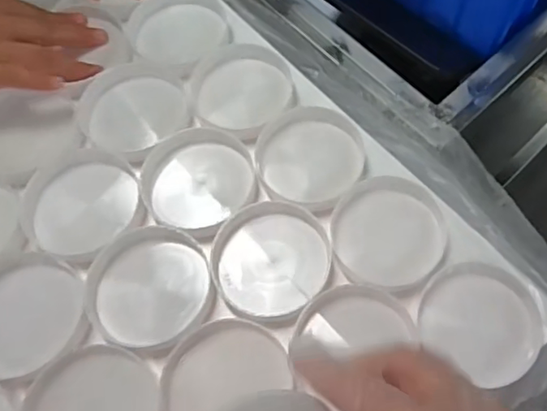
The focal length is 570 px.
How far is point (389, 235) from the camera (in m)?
0.38
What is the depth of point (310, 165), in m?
0.41
